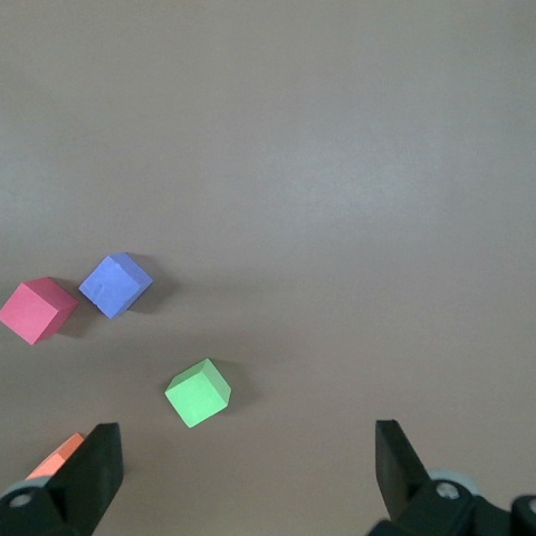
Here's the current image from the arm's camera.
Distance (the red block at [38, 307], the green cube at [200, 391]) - 233 millimeters
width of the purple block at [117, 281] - 73 millimeters
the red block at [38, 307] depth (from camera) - 547 millimeters
